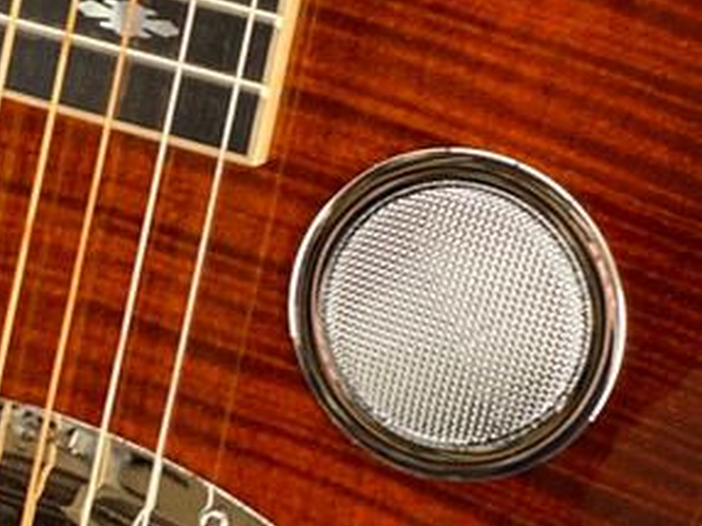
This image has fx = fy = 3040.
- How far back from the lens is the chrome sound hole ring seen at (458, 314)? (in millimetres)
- Maybe 613 mm.
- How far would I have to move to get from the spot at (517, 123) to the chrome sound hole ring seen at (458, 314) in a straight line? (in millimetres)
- It's about 40 mm.
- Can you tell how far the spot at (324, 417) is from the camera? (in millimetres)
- Roughly 624 mm from the viewpoint.
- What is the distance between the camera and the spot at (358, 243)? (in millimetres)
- 616 mm or so.
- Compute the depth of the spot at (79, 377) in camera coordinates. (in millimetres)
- 635 mm, roughly.
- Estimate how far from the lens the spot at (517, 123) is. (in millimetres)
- About 607 mm.
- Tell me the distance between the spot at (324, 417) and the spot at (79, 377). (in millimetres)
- approx 52 mm
